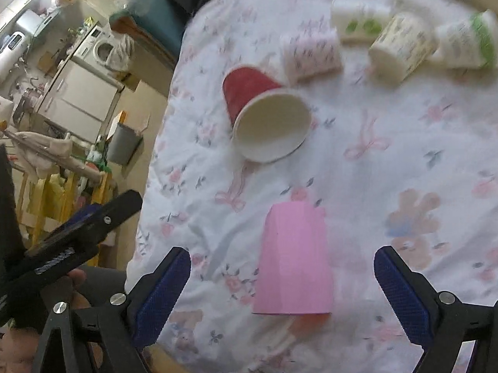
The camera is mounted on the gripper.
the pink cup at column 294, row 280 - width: 0.06 metres
